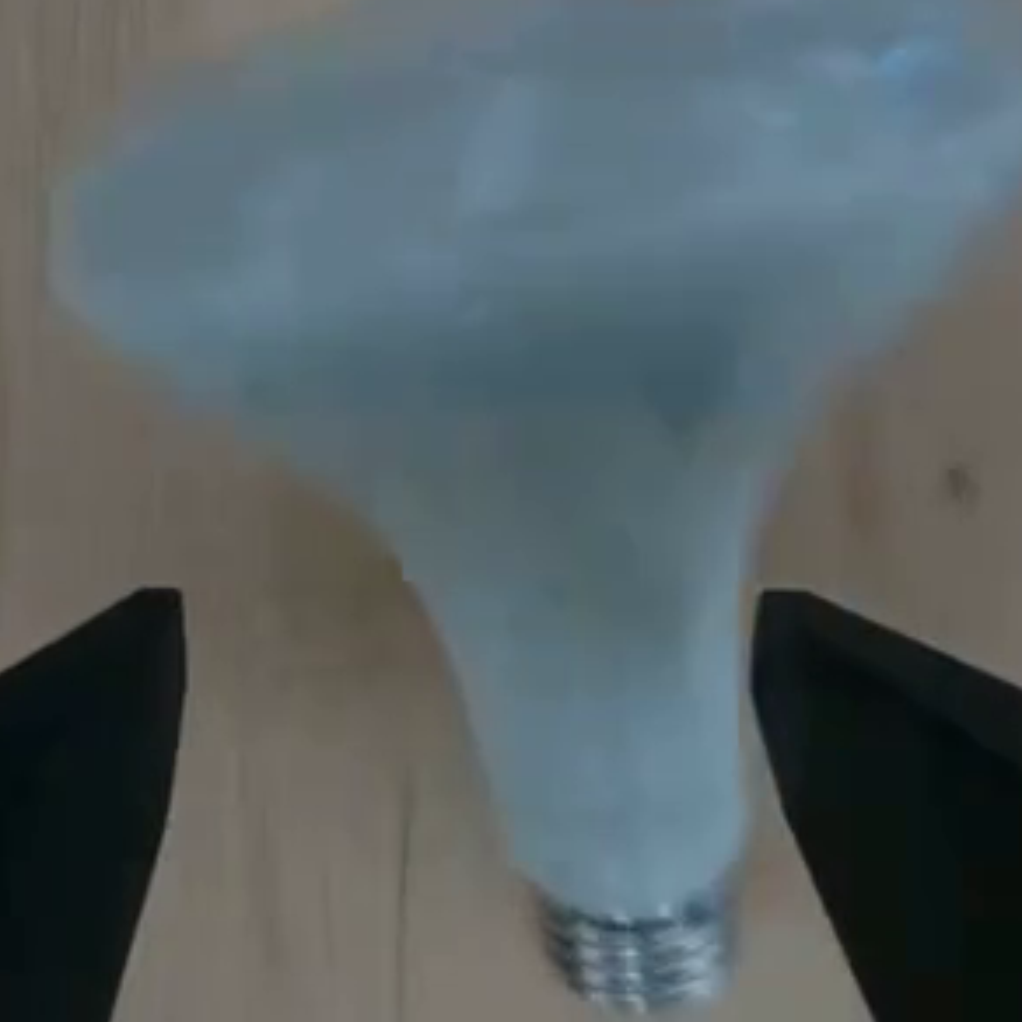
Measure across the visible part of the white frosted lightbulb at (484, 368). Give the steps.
True size ≈ 10.9 cm
Endpoints: (52, 201), (774, 480)
Size in the image = √((774 − 52)² + (480 − 201)²) = 774 px
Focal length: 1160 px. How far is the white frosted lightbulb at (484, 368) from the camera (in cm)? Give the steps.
Distance = focal length × true size ÷ size in the image = 1160 × 10.9 ÷ 774 = 16.3 cm
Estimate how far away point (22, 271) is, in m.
0.168
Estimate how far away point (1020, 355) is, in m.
0.150
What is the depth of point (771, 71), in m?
0.152
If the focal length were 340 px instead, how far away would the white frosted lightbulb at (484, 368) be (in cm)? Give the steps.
Distance = focal length × true size ÷ size in the image = 340 × 10.9 ÷ 774 = 4.8 cm
